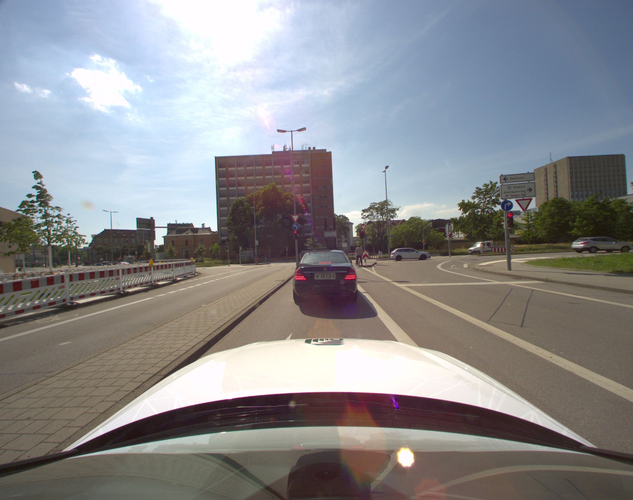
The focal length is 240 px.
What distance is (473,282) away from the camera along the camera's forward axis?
10.1 meters

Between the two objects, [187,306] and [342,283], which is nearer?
[342,283]

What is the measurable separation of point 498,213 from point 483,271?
156 ft

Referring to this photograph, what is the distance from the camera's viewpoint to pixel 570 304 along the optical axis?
599cm

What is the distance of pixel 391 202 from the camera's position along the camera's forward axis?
7582 cm

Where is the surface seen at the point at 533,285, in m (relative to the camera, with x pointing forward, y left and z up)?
(8.98, -8.07, -1.37)

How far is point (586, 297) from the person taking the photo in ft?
22.0

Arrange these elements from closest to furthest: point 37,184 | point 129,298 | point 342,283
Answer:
1. point 342,283
2. point 129,298
3. point 37,184

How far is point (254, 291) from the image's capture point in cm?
817

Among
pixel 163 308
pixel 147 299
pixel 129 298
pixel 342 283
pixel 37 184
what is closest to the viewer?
pixel 342 283

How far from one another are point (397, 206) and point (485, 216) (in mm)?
28915

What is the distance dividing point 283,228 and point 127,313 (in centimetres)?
5394

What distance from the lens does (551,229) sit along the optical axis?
52.9 m

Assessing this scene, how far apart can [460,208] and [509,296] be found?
178 ft

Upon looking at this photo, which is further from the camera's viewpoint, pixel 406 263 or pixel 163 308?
pixel 406 263

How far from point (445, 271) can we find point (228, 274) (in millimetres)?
15264

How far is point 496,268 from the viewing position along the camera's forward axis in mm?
14216

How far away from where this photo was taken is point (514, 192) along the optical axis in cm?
1275

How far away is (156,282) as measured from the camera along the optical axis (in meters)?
12.4

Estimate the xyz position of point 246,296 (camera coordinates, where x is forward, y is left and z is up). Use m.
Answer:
(7.34, 2.30, -1.46)

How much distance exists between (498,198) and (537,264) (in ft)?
16.0

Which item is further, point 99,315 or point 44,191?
point 44,191

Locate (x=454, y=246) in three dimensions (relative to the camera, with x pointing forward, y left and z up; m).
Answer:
(62.33, -35.17, 0.55)
